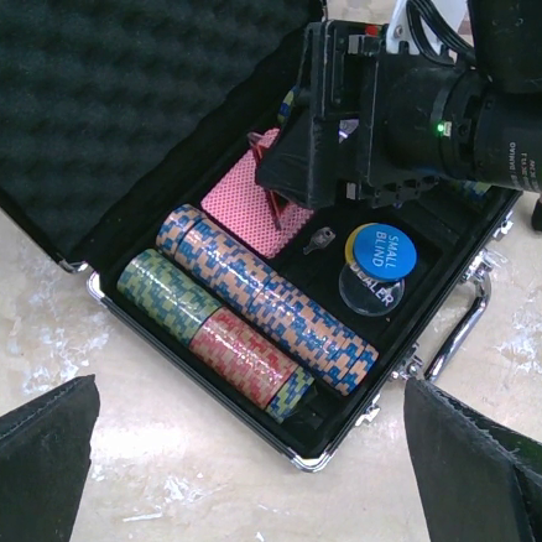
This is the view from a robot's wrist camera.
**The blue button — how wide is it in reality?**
about 4.9 cm

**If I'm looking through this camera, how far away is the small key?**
about 42.3 cm

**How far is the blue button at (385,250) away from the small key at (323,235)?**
about 5.0 cm

